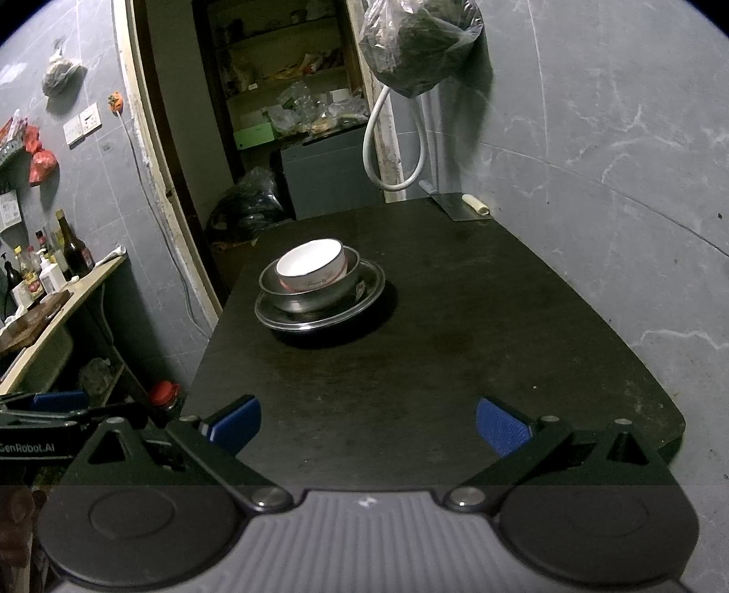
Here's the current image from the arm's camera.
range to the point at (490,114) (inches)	18.8
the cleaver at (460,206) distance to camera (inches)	25.9
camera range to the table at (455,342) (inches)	13.4
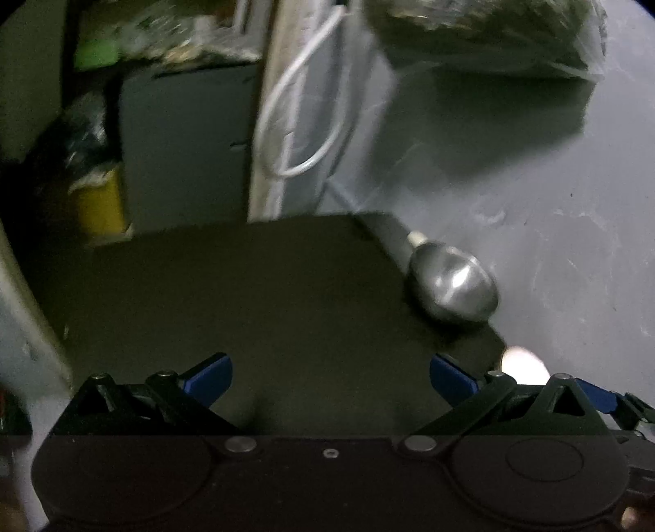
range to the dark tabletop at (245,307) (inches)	12.1
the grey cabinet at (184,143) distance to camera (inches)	32.6
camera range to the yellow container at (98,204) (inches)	45.5
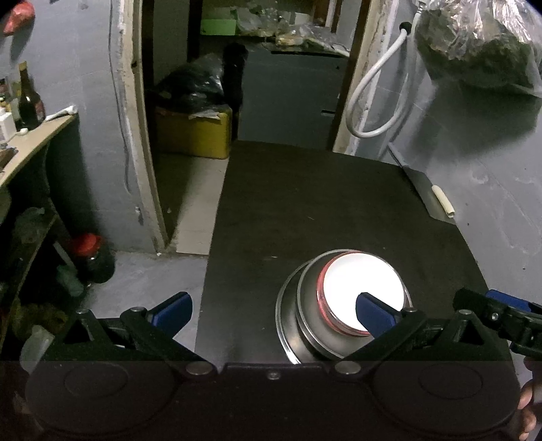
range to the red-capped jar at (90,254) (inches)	35.4
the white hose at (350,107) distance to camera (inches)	22.8
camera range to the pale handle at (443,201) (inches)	18.3
